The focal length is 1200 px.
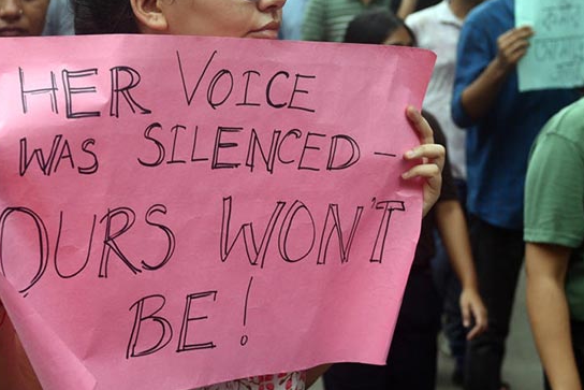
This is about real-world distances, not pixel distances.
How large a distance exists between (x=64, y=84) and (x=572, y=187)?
1579 mm

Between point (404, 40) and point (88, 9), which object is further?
point (404, 40)

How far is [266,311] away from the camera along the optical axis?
1.87 meters

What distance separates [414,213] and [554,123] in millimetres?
1166

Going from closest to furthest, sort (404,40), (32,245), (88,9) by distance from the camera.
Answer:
(32,245)
(88,9)
(404,40)

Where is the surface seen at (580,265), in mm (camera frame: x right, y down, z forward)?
(728, 179, 3002)

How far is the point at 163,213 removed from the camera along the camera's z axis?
69.9 inches

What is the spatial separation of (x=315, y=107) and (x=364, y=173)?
136mm

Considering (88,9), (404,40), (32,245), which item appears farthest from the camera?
(404,40)

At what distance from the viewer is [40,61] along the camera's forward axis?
170cm

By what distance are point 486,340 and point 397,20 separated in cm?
131

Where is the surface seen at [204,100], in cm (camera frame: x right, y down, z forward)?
(-13, -14, 180)

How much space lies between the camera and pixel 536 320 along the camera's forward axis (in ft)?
9.74

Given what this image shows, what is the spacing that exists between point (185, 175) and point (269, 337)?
293mm

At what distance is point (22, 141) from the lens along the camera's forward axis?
168cm

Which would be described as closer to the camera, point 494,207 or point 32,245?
point 32,245

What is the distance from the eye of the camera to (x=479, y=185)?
467 cm

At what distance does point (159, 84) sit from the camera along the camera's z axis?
1755 millimetres

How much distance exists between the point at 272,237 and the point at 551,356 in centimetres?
130

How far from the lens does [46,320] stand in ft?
5.56

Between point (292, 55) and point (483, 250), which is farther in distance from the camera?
point (483, 250)

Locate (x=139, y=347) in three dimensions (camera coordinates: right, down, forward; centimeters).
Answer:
(-22, 22, 176)

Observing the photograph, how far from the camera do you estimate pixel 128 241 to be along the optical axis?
175 centimetres
